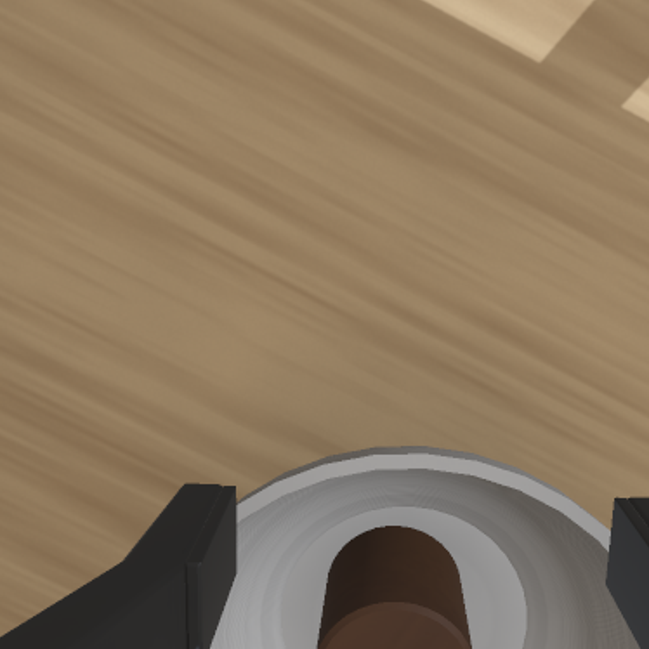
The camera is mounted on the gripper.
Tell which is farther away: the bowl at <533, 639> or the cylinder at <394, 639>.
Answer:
the bowl
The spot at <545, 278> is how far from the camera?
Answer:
17.9 cm
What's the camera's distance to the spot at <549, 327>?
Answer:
18.1 cm
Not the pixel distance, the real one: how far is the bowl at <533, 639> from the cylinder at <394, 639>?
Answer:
5.4 cm
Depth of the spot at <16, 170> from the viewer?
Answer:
18.4 cm
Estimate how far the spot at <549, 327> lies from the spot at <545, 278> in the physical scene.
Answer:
1.2 cm
